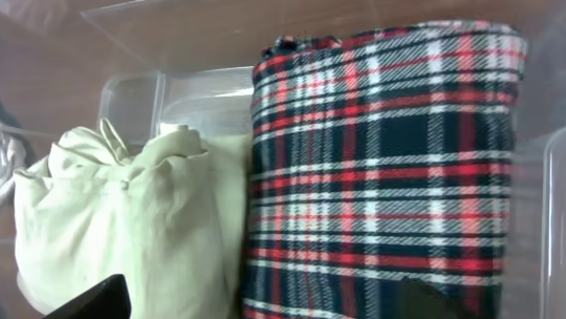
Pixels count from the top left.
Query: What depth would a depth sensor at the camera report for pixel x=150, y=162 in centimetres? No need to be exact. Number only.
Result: 18
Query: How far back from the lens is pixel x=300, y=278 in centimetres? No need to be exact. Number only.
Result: 17
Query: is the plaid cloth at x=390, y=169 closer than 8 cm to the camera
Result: No.
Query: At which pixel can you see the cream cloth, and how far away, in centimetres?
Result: x=128, y=221, 18 cm
